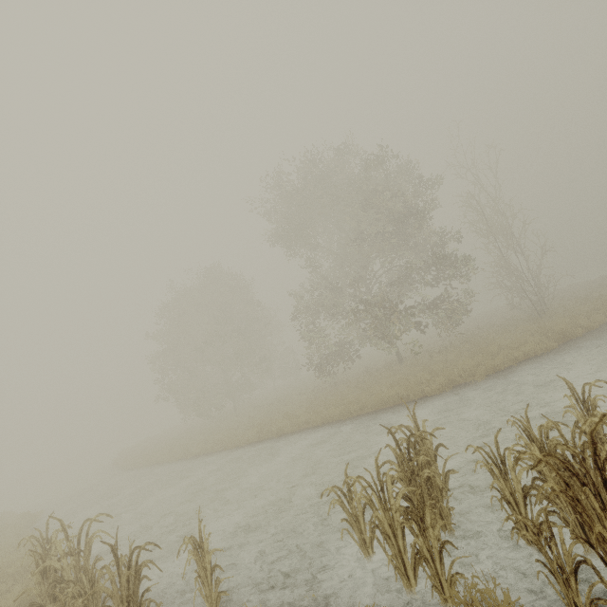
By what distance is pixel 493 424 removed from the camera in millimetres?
8234

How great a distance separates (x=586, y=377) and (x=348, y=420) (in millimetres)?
8487

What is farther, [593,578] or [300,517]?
[300,517]

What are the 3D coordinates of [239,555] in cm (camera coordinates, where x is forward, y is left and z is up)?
(639, 135, -531)

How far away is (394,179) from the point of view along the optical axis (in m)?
22.0

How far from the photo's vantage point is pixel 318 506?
7281 mm

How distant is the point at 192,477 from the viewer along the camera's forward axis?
14188mm

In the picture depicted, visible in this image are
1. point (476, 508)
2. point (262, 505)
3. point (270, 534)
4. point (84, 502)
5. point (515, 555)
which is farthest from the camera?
point (84, 502)

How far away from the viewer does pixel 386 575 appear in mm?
4488

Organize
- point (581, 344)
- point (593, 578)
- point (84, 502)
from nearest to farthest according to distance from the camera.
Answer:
point (593, 578) → point (581, 344) → point (84, 502)

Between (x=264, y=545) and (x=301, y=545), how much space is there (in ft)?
3.28

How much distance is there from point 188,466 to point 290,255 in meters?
15.6

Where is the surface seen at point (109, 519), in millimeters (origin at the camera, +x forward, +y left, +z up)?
(12328, 7878, -8765)

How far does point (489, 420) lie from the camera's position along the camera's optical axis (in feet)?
28.0

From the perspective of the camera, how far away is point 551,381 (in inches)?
380

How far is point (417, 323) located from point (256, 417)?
12303 millimetres

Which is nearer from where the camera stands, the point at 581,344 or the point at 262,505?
the point at 262,505

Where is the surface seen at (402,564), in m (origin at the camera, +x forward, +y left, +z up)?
(4.02, -1.31, -3.46)

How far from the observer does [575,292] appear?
83.9 feet

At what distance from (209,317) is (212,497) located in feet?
77.2

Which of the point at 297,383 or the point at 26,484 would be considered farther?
the point at 26,484

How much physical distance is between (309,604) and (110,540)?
9.06 metres
